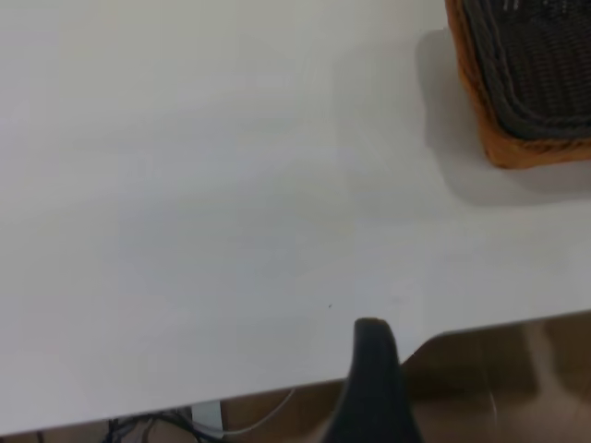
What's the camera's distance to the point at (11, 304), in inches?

19.9

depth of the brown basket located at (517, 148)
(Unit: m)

0.468

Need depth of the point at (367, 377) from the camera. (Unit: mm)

99

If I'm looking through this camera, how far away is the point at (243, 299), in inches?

19.9

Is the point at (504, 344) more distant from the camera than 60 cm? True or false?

True

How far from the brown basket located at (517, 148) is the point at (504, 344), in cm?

91.3

